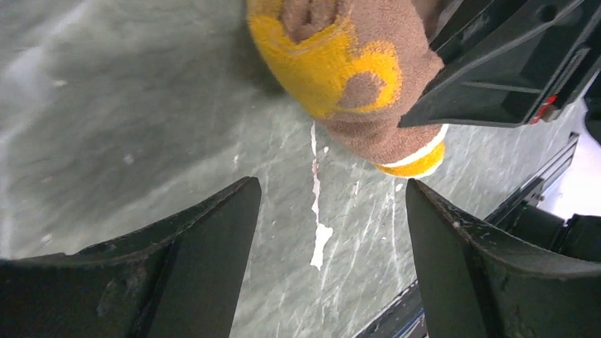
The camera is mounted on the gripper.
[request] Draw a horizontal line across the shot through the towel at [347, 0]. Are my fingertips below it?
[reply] yes
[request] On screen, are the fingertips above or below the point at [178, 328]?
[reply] above
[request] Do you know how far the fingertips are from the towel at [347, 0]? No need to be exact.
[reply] 7 centimetres
